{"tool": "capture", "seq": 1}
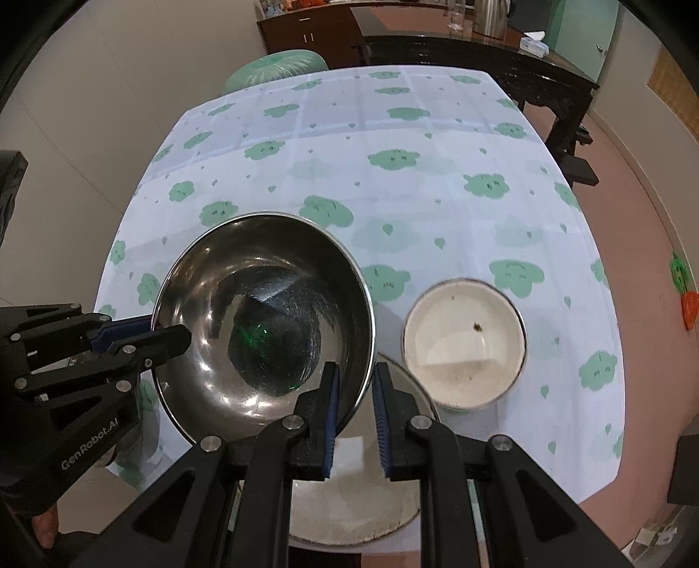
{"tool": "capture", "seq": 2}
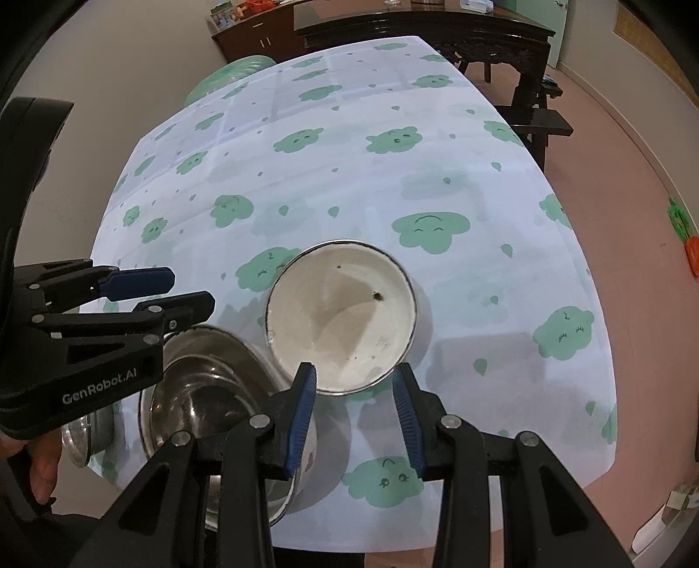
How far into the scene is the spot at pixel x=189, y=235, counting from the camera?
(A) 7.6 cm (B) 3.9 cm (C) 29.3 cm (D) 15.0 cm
(C)
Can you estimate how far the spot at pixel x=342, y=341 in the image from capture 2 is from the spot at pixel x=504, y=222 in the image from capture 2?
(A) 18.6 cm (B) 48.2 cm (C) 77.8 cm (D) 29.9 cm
(A)
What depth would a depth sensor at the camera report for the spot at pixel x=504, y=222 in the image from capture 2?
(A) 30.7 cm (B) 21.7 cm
(B)
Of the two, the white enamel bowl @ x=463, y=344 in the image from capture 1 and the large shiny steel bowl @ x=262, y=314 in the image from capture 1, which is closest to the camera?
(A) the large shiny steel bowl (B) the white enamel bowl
(A)
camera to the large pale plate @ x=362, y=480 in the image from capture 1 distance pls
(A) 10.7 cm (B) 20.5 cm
(B)
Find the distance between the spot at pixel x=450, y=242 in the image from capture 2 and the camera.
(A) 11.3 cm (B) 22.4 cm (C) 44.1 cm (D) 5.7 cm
(B)
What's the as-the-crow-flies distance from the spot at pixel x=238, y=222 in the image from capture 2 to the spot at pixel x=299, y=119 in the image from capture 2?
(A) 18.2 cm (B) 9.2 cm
(A)
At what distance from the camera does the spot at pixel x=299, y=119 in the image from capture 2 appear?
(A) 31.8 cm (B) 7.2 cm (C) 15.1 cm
(A)
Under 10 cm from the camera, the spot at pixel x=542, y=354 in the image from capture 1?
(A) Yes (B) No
(B)
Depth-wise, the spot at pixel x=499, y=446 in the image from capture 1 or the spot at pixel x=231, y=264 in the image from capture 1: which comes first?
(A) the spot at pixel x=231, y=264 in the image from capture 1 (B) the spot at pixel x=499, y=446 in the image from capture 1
(B)
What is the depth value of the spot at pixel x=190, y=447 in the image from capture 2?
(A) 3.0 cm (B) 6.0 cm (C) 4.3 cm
(B)
